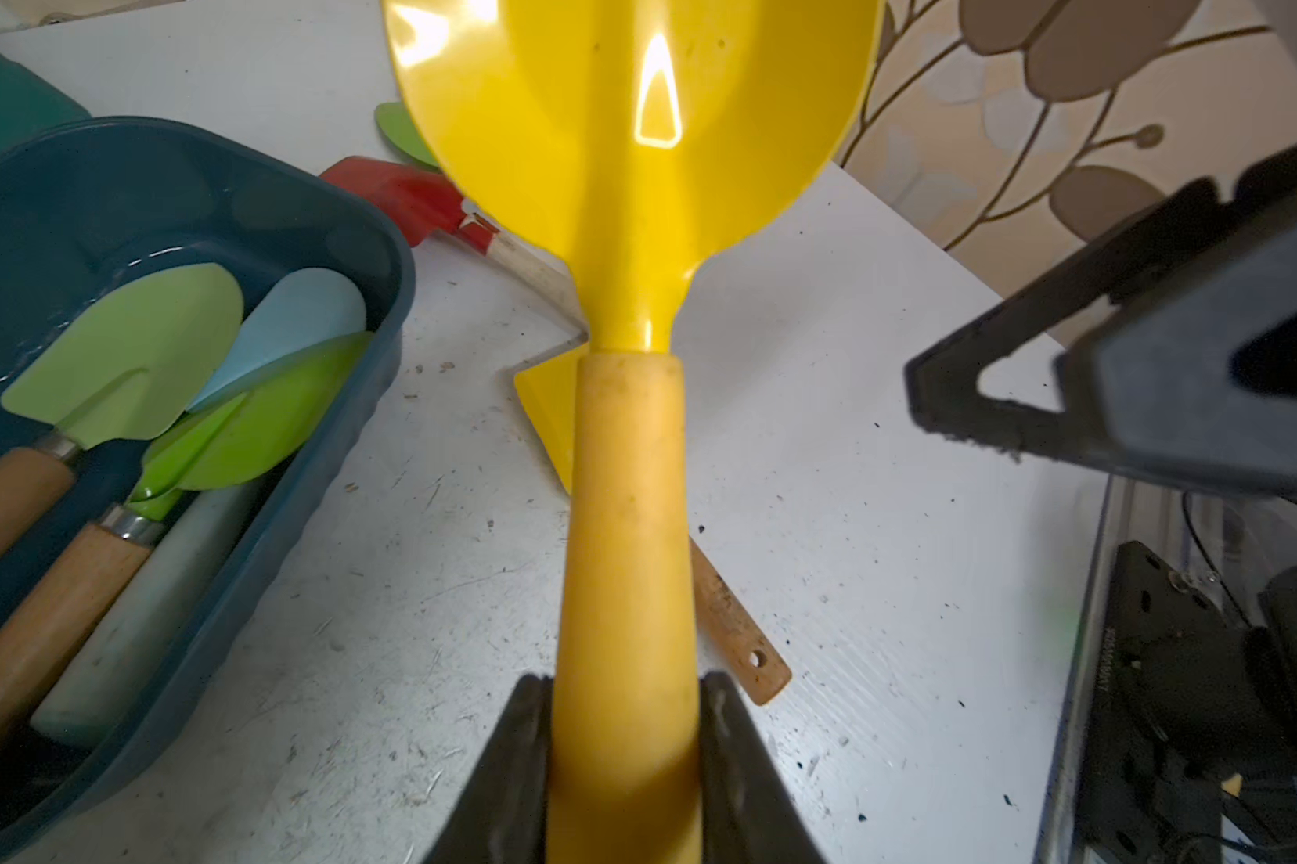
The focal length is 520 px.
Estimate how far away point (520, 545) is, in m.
0.258
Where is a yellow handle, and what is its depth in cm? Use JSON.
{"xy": [623, 762], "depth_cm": 6.4}
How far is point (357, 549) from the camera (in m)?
0.237
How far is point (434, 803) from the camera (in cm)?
20.3
